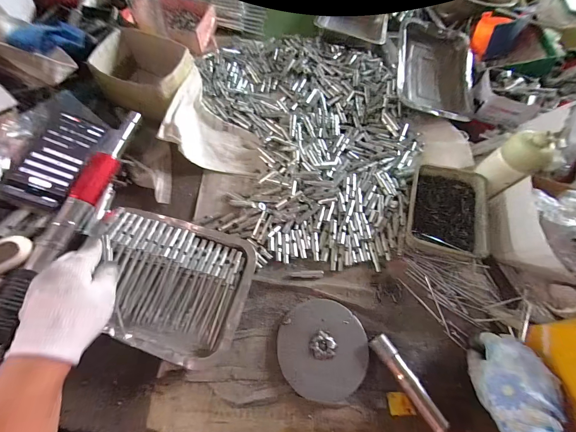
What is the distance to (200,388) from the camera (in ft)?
1.121

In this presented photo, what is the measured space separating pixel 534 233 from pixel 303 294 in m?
0.368

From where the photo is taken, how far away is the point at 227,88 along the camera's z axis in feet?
1.986

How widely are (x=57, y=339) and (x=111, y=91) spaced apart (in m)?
0.460

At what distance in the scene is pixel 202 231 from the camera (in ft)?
1.406

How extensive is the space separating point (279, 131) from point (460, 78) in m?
0.458

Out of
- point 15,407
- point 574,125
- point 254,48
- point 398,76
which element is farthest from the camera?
point 254,48

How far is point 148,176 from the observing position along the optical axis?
47.5 cm

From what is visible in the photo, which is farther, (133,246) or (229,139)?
(229,139)

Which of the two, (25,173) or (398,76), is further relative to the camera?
(398,76)

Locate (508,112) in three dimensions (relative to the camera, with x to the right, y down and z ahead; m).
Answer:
(0.488, -0.229, 0.589)

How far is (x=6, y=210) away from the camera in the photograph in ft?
1.295

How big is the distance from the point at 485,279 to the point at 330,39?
2.145 feet

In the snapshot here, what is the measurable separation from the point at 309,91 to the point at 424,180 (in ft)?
1.037

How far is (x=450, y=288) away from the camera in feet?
1.429

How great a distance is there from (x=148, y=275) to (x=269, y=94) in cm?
46.0

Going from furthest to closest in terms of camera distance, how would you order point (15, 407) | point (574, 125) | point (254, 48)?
point (254, 48) → point (574, 125) → point (15, 407)

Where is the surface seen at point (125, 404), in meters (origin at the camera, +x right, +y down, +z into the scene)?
(-0.200, 0.232, 0.327)

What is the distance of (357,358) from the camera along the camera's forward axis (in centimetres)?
37.0

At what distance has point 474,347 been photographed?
0.378 meters

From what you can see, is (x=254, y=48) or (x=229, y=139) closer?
(x=229, y=139)

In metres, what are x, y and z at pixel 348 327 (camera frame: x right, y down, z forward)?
(0.088, 0.163, 0.389)

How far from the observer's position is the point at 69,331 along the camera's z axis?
0.239m
